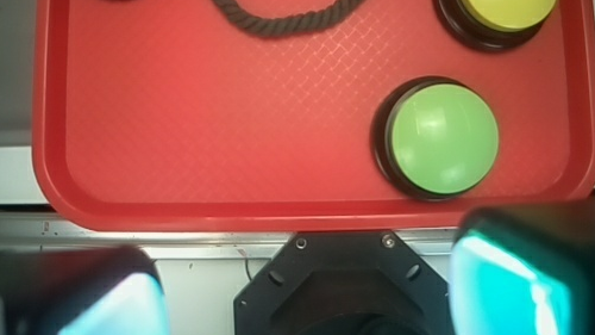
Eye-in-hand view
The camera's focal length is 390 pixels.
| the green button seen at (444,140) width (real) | 7.0 centimetres. |
